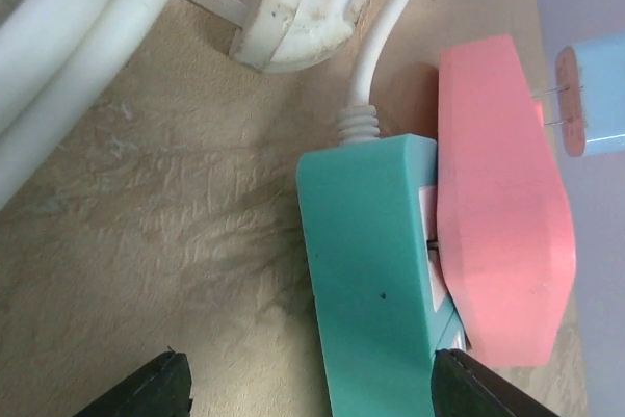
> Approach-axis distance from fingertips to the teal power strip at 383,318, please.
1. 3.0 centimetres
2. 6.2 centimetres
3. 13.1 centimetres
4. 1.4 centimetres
4. 1.4 centimetres
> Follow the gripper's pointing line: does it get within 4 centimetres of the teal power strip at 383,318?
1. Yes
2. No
1. Yes
